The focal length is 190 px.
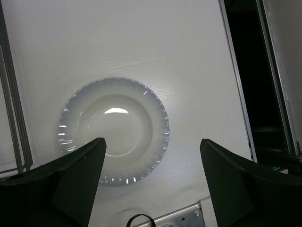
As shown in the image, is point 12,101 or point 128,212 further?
point 128,212

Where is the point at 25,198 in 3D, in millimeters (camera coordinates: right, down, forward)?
(-41, 26, 58)

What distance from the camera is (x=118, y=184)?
1.021 feet

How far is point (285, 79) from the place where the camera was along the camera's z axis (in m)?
0.517

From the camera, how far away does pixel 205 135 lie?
0.389 meters

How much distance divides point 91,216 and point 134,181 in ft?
0.330

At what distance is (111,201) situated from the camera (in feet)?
1.096

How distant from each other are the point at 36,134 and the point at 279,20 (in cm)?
64.2

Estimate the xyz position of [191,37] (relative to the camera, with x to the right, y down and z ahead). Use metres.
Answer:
(0.078, -0.165, 0.389)

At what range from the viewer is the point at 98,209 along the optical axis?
328 millimetres

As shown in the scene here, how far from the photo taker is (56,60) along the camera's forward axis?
1.041 feet

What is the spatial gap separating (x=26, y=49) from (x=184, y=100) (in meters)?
0.296

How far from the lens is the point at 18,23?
0.997 ft

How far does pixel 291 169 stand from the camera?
48.8cm

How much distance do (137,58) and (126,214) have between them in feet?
0.957

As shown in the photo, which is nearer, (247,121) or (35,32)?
(35,32)

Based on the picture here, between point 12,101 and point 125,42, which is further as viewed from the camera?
point 125,42

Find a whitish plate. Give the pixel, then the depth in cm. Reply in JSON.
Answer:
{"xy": [113, 130], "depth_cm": 33.7}
